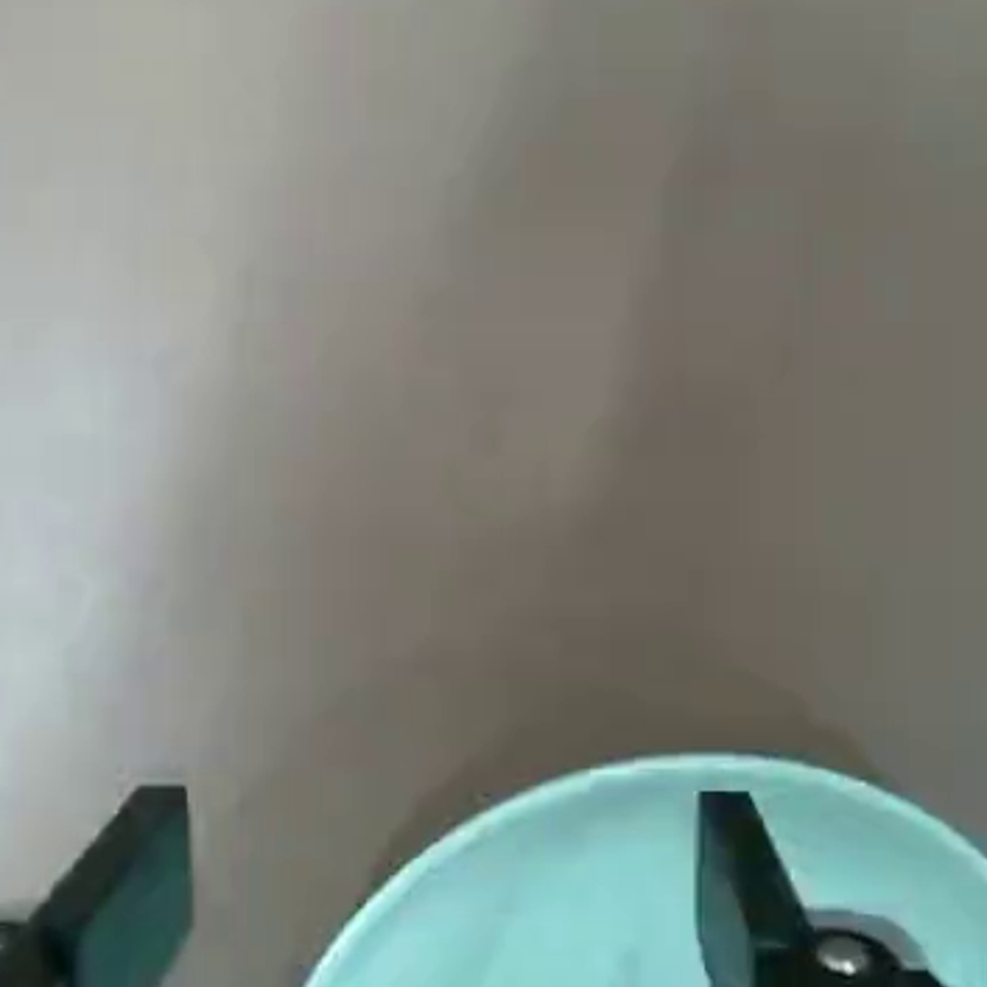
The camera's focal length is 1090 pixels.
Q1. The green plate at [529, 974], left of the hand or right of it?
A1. Right.

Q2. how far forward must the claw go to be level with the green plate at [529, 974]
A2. 11cm.

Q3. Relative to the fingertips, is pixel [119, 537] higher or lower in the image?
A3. Higher.

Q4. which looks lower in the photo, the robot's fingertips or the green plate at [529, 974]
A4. The green plate at [529, 974].

